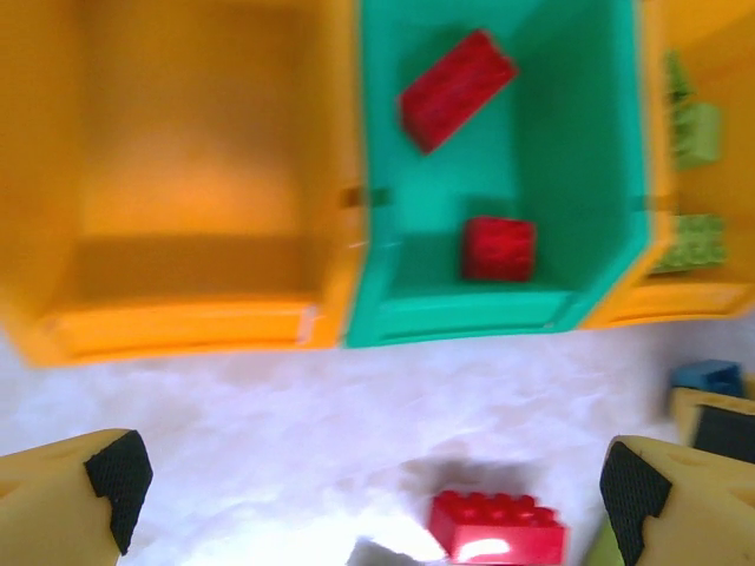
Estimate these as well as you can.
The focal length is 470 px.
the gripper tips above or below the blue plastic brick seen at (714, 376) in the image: Below
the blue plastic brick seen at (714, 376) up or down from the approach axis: Down
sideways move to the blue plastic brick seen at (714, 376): Right by 207 millimetres
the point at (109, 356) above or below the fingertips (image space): Above
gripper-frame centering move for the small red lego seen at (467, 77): Right by 47 millimetres, up by 65 millimetres
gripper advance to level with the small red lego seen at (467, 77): 186 millimetres
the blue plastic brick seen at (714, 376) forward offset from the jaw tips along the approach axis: 159 millimetres
